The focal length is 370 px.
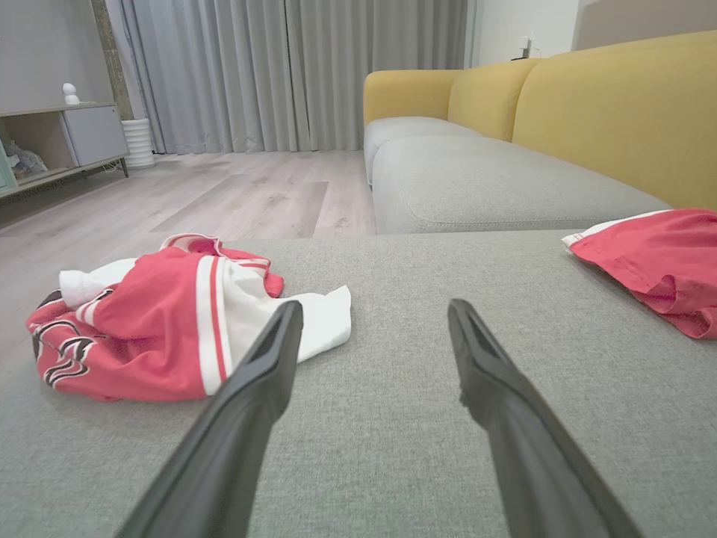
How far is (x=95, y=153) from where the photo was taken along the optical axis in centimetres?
238.2

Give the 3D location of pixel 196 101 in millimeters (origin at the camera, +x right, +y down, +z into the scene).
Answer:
(-1531, -1585, 3556)

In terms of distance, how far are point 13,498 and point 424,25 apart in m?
3.990

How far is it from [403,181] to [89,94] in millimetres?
3106

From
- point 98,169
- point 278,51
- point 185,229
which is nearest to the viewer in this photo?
point 185,229

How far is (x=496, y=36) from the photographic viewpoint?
261.1cm

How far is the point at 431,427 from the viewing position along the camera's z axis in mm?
199

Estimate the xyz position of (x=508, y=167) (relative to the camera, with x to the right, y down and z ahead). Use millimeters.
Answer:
(374, -251, 896)

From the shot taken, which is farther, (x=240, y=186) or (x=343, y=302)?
(x=240, y=186)

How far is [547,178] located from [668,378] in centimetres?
67.6

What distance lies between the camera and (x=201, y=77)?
347.4 centimetres

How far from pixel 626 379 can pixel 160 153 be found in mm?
4291

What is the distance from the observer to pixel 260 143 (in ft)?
12.200

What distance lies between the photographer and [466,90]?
2254 mm

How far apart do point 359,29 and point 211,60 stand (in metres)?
1.377

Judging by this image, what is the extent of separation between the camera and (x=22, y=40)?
89.11 inches

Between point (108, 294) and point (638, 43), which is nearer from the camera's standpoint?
point (108, 294)

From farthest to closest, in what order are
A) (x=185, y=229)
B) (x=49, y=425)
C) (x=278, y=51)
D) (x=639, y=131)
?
(x=278, y=51) → (x=185, y=229) → (x=639, y=131) → (x=49, y=425)

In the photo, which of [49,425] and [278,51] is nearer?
[49,425]

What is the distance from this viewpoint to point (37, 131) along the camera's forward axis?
7.061 feet

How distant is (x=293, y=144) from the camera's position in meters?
3.729

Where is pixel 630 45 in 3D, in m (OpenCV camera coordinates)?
(0.748, -0.618, 0.961)

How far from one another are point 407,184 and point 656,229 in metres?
0.599
